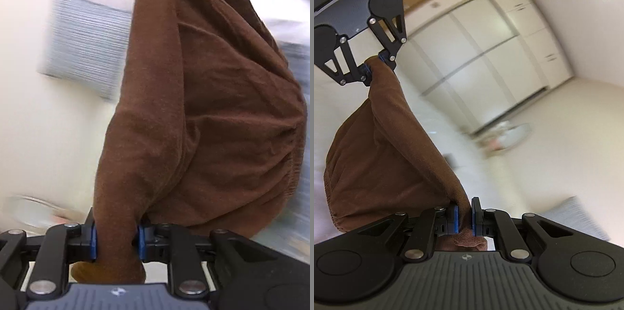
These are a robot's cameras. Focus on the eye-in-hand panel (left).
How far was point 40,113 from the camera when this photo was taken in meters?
1.267

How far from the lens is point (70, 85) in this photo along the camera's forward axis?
1174 mm

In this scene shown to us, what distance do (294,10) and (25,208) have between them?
201.2 cm

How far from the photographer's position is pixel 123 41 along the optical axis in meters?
0.915

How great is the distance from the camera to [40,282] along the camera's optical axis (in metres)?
0.061

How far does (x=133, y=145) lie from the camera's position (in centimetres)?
11.5

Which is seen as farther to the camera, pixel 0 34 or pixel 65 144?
pixel 65 144

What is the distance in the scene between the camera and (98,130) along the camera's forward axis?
3.909 ft

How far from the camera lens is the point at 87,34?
0.907 m

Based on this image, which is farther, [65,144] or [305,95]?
[65,144]

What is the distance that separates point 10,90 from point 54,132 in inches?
13.42

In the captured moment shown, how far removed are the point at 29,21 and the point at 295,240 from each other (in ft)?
4.064

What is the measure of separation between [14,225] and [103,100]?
5.011 feet

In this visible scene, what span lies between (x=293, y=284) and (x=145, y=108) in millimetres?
95

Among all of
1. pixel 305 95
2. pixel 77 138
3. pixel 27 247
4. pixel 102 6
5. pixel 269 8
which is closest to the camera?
pixel 27 247

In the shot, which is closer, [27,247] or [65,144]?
[27,247]

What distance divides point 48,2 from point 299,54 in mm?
1062

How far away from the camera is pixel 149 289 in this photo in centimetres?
6.5

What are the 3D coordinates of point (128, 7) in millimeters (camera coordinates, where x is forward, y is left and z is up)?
(960, 96, 635)

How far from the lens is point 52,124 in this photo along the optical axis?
4.314 feet

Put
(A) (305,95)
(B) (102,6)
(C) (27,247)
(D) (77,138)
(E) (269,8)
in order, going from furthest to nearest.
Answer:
1. (D) (77,138)
2. (B) (102,6)
3. (E) (269,8)
4. (A) (305,95)
5. (C) (27,247)

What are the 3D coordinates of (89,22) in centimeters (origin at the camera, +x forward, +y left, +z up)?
(88.6, 24.4, 52.8)

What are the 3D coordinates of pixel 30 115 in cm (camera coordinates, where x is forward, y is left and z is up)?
(126.8, 68.1, 22.2)
